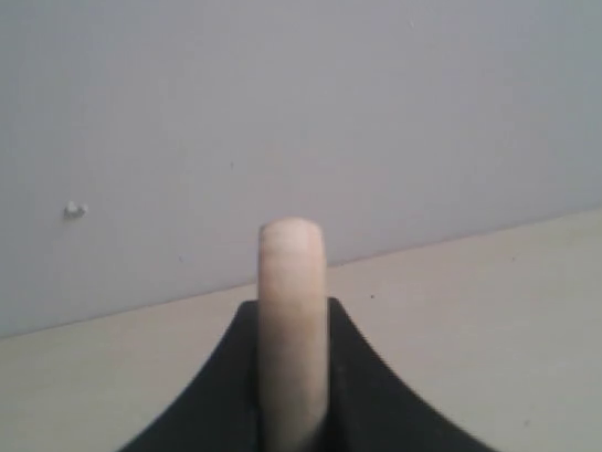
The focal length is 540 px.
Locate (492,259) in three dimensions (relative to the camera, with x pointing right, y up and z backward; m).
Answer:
(0.157, -0.027, -0.460)

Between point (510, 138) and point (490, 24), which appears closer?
point (490, 24)

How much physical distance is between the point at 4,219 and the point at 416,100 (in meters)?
0.430

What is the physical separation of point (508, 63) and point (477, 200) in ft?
0.386

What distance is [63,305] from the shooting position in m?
0.602

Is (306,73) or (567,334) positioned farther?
(306,73)

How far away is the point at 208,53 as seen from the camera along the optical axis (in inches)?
17.56

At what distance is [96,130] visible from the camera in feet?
1.633

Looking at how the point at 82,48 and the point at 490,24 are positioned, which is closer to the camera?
the point at 490,24

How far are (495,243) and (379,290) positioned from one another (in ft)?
0.352

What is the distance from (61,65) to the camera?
0.471 metres

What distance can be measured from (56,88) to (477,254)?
1.312 ft

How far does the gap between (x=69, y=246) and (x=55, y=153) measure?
0.104m

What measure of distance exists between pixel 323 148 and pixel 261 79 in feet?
0.263

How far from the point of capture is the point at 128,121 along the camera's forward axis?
488mm

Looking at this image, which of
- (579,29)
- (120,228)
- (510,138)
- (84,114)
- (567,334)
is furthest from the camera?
(120,228)

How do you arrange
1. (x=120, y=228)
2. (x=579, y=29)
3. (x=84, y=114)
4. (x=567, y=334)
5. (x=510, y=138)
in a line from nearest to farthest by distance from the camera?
(x=567, y=334) → (x=579, y=29) → (x=510, y=138) → (x=84, y=114) → (x=120, y=228)

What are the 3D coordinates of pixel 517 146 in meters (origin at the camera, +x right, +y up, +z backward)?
(0.175, 0.065, -0.447)

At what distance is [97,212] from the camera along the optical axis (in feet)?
1.772

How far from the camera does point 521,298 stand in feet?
1.337

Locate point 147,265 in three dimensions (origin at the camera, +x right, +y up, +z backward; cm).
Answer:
(-15.8, -4.1, -56.1)

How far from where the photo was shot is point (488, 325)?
1.297 feet

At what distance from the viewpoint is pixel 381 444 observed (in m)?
0.072
